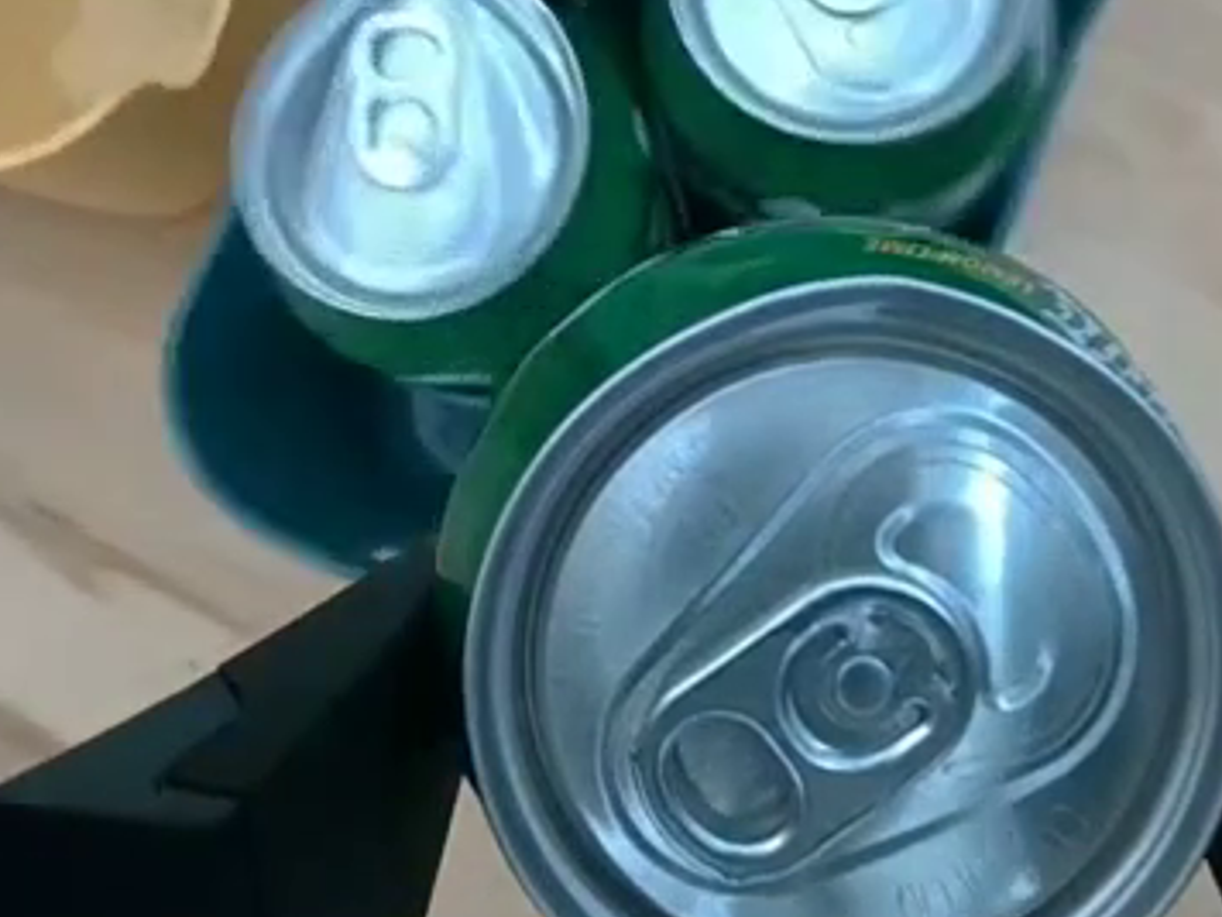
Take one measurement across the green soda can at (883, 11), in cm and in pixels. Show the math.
Actual span ≈ 6.2 cm
Edge pixels: (650, 3), (1052, 17)
Span in the image = √((1052 - 650)² + (17 - 3)²) = 402 px
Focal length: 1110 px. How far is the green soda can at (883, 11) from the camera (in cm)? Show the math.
Distance = focal length · actual span / span in the image = 1110 · 6.2 / 402 = 17.1 cm
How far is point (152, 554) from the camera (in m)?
0.289
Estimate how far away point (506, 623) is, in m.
0.082
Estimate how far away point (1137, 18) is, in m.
0.296
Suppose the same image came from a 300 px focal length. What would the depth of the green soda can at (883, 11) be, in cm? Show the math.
Distance = focal length · actual span / span in the image = 300 · 6.2 / 402 = 4.6 cm
